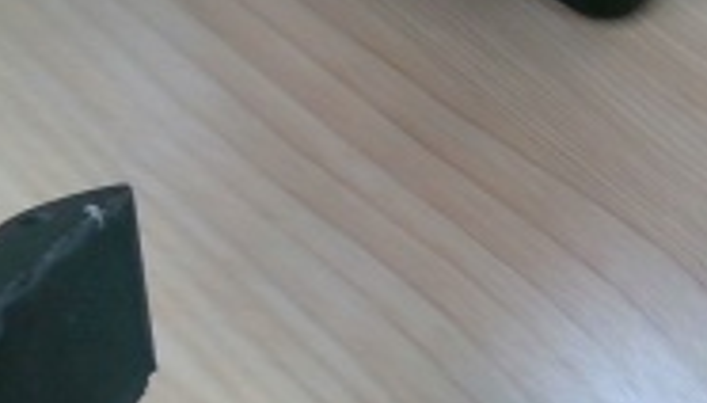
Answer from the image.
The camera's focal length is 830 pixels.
A string stretched from the spot at x=556, y=332 to the spot at x=693, y=188 would measure 4.7cm.
The depth of the spot at x=693, y=188 is 17.7cm.
The spot at x=556, y=332 lies at roughly 16.6cm from the camera.
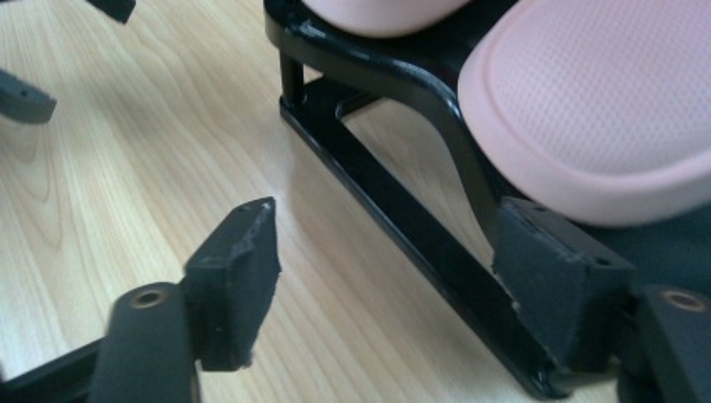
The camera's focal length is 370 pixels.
A string stretched from the spot at x=443, y=361 to the spot at x=62, y=313 would measure 21.2cm.
The depth of the spot at x=443, y=361 is 19.9cm.
The spot at x=143, y=172 lies at roughly 25.5cm from the camera.
